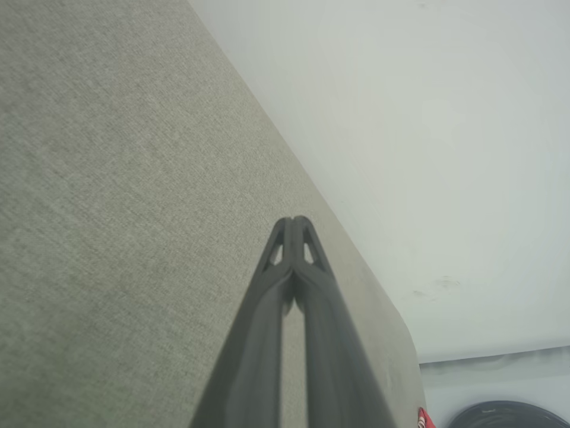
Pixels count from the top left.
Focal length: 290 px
In the comparison between the spot at pixel (379, 258) and the spot at pixel (104, 203), the closer to the camera is the spot at pixel (104, 203).
The depth of the spot at pixel (109, 253) is 16.1 centimeters.
From the spot at pixel (493, 72) to the spot at pixel (109, 253) it is 61.8 centimeters.
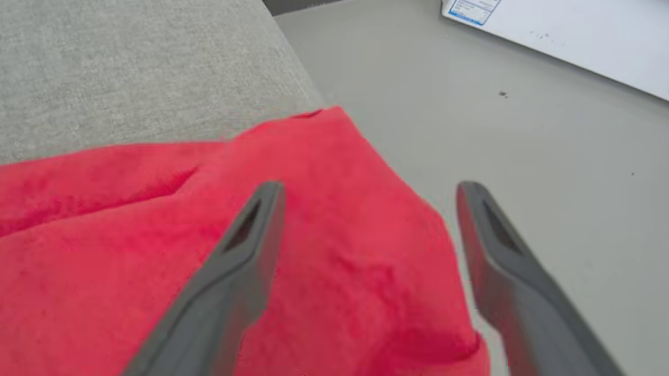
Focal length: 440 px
In the comparison between the spot at pixel (587, 116) and the spot at pixel (644, 205), the closer to the camera is the spot at pixel (644, 205).
The depth of the spot at pixel (41, 131) is 18.3 centimeters.
From the spot at pixel (572, 76) to the spot at pixel (644, 205) it is 34.3 centimeters.
